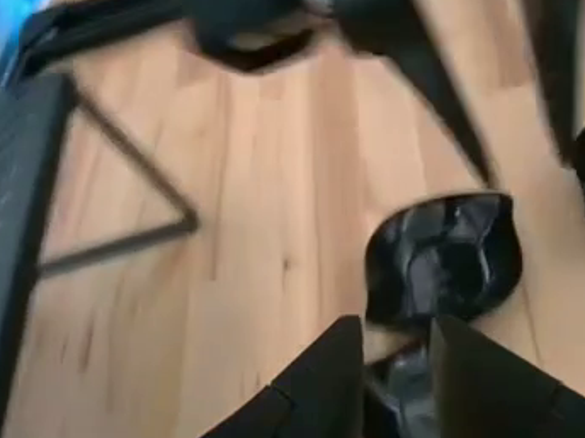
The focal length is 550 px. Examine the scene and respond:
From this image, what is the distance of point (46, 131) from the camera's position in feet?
0.95

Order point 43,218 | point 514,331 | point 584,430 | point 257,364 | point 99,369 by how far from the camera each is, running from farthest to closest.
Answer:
point 99,369
point 257,364
point 514,331
point 43,218
point 584,430

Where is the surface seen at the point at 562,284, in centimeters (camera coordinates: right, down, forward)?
(15.3, 3.7, 29.7)

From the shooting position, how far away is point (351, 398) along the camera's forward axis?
75 mm

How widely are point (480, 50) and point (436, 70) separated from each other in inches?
10.33

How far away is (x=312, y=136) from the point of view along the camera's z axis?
1.430 ft

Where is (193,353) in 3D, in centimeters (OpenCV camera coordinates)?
(-6.5, 9.0, 36.9)

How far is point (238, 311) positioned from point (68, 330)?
0.462 ft

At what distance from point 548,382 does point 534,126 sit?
32.8 cm

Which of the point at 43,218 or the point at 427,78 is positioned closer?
the point at 427,78

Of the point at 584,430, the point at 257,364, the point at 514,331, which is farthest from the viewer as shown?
the point at 257,364

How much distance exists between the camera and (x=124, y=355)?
1.279 feet

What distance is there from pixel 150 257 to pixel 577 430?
0.40 m

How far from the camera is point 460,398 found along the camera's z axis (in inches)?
3.24

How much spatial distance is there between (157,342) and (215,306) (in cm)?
4.7

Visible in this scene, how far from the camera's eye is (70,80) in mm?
318

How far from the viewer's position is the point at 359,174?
0.40 meters

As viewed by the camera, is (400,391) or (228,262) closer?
(400,391)

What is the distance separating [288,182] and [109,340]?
0.563 feet

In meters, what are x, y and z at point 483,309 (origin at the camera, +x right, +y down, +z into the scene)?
(0.102, 0.048, 0.283)

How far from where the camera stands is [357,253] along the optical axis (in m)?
0.36

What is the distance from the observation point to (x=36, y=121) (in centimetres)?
29.7

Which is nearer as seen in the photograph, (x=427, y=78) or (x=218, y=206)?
(x=427, y=78)
